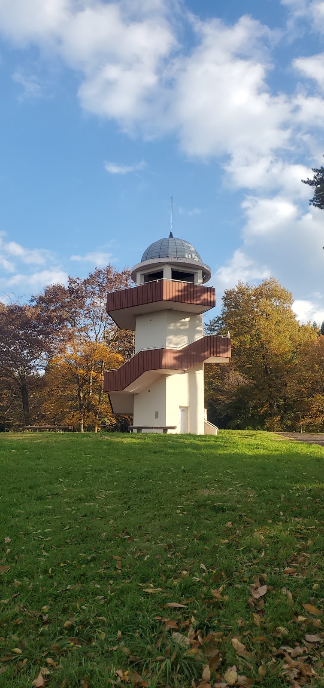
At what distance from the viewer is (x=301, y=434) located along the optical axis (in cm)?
2709

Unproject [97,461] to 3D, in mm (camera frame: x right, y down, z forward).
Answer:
(-1942, 3527, 13117)

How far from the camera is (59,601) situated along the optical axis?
208 inches

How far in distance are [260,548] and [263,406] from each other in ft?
105

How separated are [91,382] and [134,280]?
1138 centimetres

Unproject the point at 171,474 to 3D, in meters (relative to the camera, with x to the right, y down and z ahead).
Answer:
(0.25, 3.34, 11.16)

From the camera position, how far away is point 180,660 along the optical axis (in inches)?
163

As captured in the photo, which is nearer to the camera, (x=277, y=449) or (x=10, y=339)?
(x=277, y=449)

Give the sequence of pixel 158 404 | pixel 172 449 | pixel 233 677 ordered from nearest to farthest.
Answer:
pixel 233 677
pixel 172 449
pixel 158 404

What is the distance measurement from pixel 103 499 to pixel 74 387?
2745 cm

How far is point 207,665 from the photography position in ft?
13.2

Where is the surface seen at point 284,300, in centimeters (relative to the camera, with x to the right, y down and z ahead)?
(1159, -411, 4106)

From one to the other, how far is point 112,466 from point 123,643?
26.1 ft

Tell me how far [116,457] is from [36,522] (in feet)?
19.7

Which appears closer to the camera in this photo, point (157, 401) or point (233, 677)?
point (233, 677)

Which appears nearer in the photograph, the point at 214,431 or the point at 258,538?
the point at 258,538

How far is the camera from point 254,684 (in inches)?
149

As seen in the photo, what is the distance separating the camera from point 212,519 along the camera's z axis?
771 cm

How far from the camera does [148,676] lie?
13.0 ft

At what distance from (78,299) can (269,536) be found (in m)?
34.5

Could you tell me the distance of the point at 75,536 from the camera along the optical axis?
720cm

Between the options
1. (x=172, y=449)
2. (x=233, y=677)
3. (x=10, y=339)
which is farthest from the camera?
(x=10, y=339)

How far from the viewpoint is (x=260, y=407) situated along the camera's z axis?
3769 centimetres
